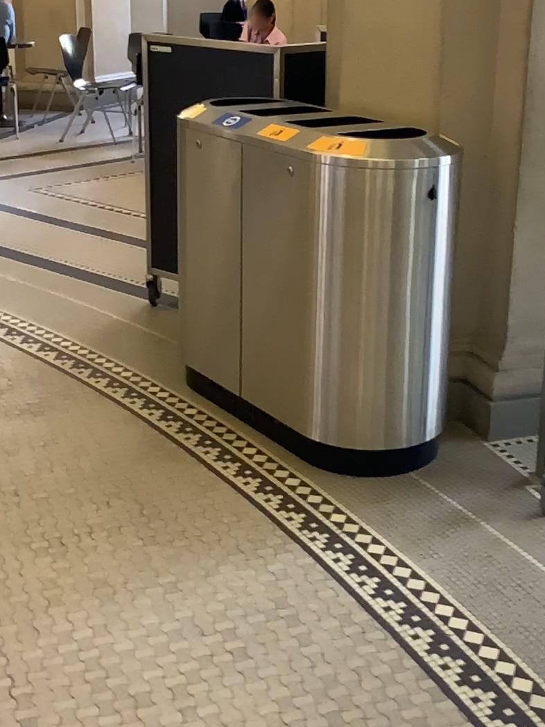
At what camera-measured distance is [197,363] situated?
158 inches

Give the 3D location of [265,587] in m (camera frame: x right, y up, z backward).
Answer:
(-0.02, -0.55, -2.83)

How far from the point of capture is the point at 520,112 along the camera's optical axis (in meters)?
3.43

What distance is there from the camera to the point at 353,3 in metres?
3.84

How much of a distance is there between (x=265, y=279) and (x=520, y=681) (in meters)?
1.47

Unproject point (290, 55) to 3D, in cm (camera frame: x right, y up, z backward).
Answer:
(7, 115, -408)

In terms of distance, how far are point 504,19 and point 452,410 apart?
1297mm

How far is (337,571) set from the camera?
2.89 metres

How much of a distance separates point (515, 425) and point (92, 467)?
1.34 m

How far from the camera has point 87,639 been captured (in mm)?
2625

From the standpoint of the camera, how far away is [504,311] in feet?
11.8

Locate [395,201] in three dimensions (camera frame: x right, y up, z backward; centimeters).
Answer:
(34, 45, -308)

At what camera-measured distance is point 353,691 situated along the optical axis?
2.44 m

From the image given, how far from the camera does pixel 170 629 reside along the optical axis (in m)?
2.66

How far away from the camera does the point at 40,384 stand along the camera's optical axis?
160 inches
